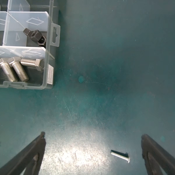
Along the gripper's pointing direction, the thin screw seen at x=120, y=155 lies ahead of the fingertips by 5.8 centimeters.
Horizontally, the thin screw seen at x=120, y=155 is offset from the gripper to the right.
